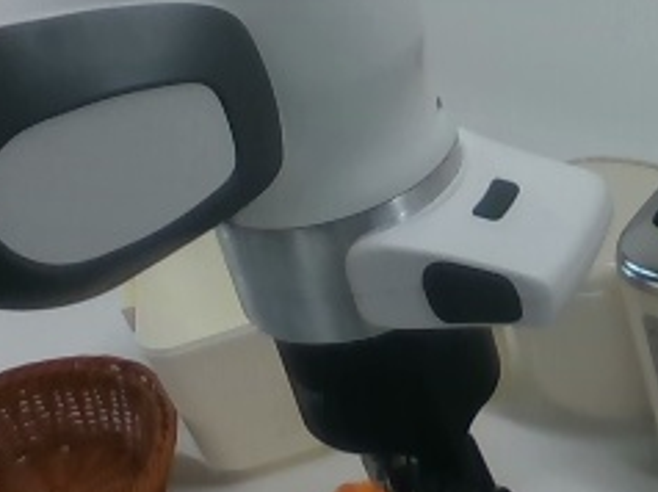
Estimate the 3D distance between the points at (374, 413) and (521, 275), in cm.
8.7
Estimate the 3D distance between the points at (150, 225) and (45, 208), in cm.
3.0
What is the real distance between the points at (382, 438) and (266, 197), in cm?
10.6
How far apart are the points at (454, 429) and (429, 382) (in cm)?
2.3
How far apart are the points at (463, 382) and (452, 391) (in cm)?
0.5
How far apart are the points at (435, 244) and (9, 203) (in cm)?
13.2
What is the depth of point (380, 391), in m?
0.564
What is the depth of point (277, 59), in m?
0.492
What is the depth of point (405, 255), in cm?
52.6
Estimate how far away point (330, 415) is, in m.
0.576
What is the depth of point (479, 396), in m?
0.587
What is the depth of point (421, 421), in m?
0.574
